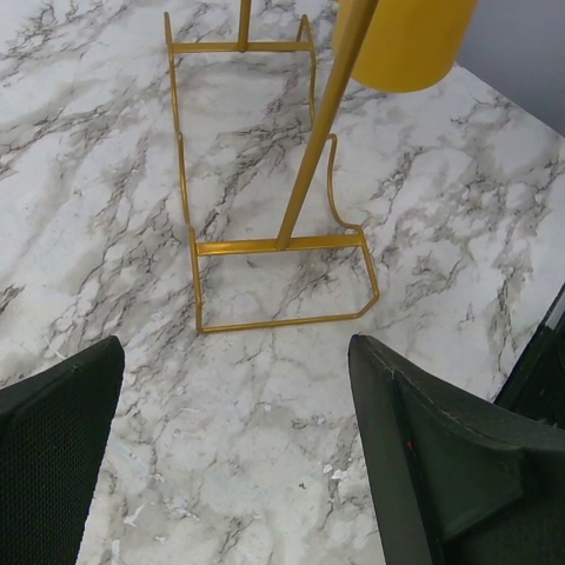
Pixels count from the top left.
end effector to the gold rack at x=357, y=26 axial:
13.0 cm.
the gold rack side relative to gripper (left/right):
Right.
